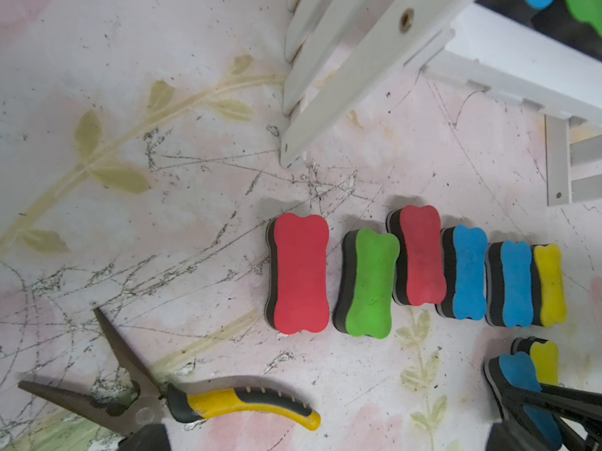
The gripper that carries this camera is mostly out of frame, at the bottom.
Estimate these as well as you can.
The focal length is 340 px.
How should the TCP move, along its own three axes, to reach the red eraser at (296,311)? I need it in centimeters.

left by 2.0 / down by 4.0 / forward by 11.2

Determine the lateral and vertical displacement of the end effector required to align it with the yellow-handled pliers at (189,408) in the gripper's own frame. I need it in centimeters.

left by 7.8 / down by 7.1

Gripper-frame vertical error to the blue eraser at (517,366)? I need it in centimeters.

down by 12.2

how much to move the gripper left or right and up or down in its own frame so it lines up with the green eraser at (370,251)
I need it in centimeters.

right by 3.0 / down by 2.0

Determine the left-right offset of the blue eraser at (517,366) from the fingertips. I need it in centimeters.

right by 16.0

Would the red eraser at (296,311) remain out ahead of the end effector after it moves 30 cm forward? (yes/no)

No

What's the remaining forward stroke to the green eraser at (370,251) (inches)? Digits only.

6.0

